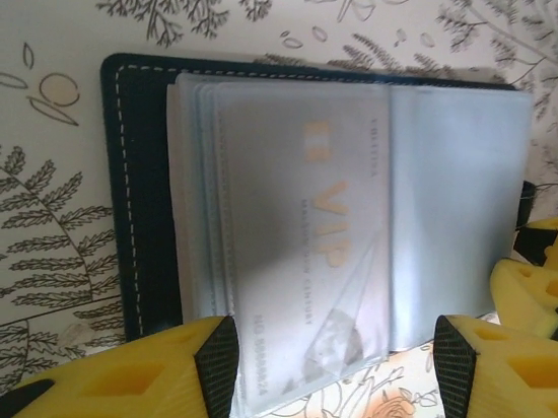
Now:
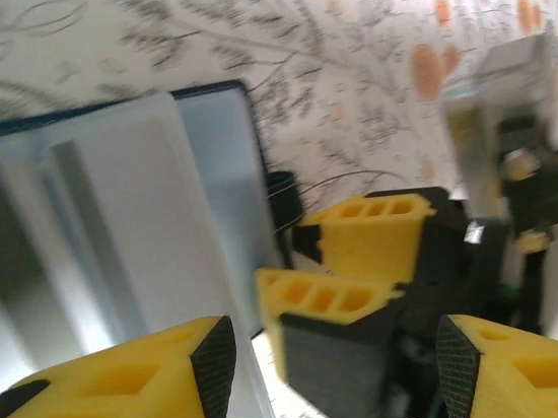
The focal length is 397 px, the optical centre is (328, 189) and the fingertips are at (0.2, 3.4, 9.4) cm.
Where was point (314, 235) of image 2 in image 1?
[545, 240]
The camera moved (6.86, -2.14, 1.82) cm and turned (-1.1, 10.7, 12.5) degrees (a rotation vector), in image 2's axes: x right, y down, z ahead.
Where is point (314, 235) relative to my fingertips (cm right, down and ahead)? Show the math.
Same point in image 1: (545, 240)
Lens distortion: small
Corrected for the turn = (545, 240) rotated by (1.1, -10.7, -12.5) degrees = (461, 192)
Parallax in x = 461 - 314 = 147 px
Pixels from centre = 461 - 328 = 133 px
Depth = (focal length * move right - pixels from centre * move ahead) / parallax = (397 * 6.86 - 133 * 1.82) / 147 = (2723.42 - 242.06) / 147 = 2481.36 / 147 = 16.9 cm
Right of the camera = (x - centre x) * depth / focal length = (314 - 328) * 16.9 / 397 = -0.6 cm
Down from the camera = (y - centre y) * depth / focal length = (235 - 189) * 16.9 / 397 = 2.0 cm
From the fingertips = (right, down, depth) - fingertips = (-0.6, 2.0, 16.9) - (0.2, 3.4, 9.4) = (-0.8, -1.4, 7.5) cm
Between the fingers? no
